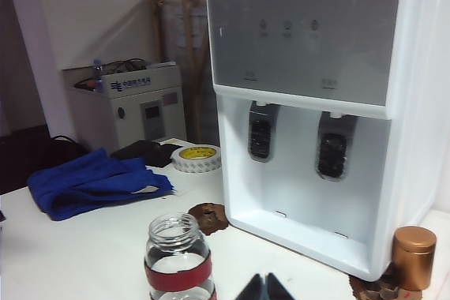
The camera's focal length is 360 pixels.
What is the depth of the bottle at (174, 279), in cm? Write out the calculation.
Actual span ≈ 5.5 cm
Endpoints: (149, 283), (210, 274)
Span in pixels = √((210 − 149)² + (283 − 274)²) = 62 px
Distance from the camera = focal length × actual span ÷ span in pixels = 360 × 5.5 ÷ 62 = 31.9 cm
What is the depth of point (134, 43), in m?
2.068
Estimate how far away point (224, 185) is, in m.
0.521
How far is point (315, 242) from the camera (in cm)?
47.4
